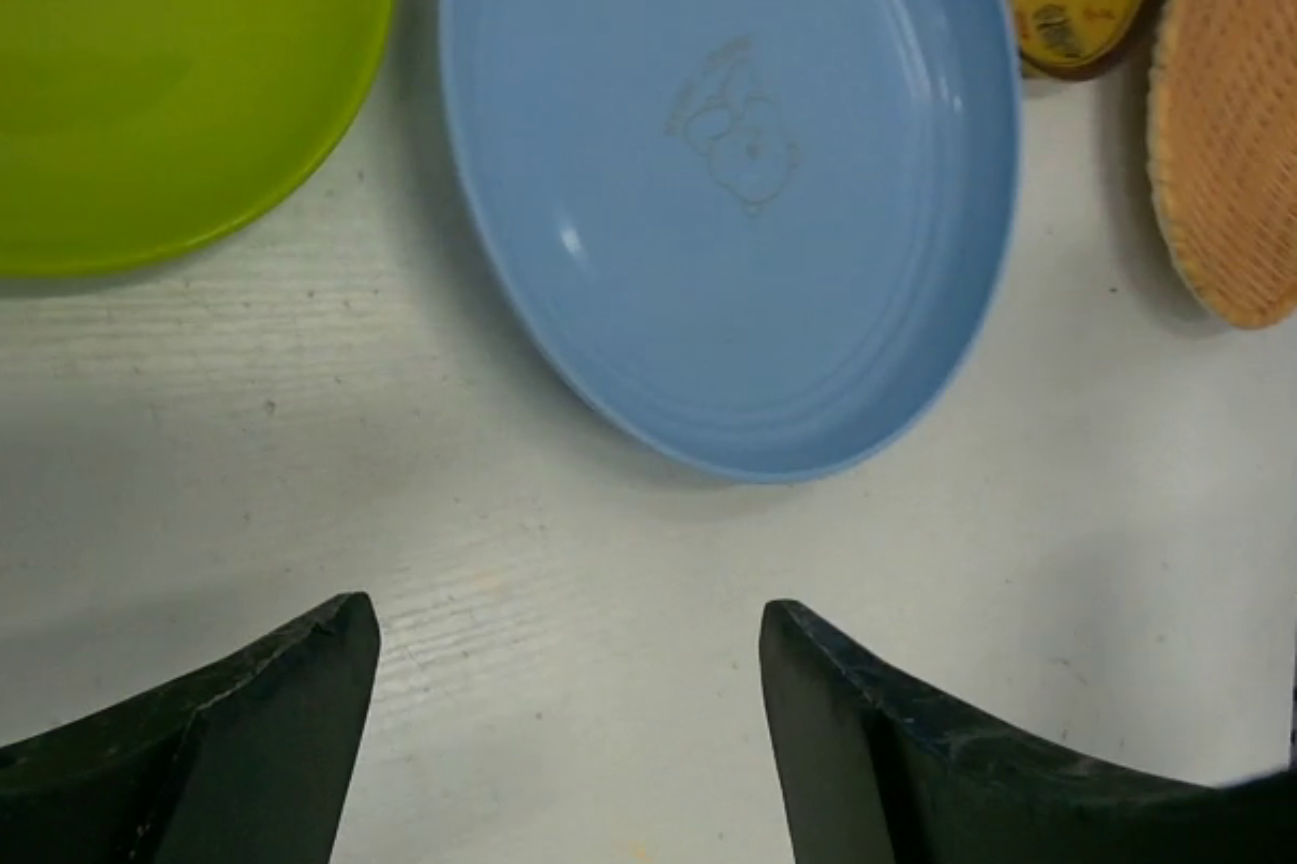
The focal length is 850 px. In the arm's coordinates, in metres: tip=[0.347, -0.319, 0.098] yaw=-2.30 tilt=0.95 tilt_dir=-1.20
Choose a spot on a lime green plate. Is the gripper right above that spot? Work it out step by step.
Lime green plate: pixel (118, 106)
Going straight down, the gripper lands at: (414, 570)
Offset right in the picture ≈ -0.063 m
Offset up in the picture ≈ 0.099 m
Picture right, in the arm's axes = (cos(yaw), sin(yaw)) = (cos(-2.30), sin(-2.30)) = (-0.666, -0.746)
Picture up, in the arm's axes = (-sin(yaw), cos(yaw)) = (0.746, -0.666)
Move = offset right × picture right + offset up × picture up = -0.063 × (-0.666, -0.746) + 0.099 × (0.746, -0.666) = (0.116, -0.019) m
Goal = tip + move = (0.347, -0.319) + (0.116, -0.019) = (0.463, -0.338) m
Length of the move = √(0.116² + (-0.019)²) = 0.118 m
Lined up (within 0.02 m)? 0.118 ≥ 0.02, so no
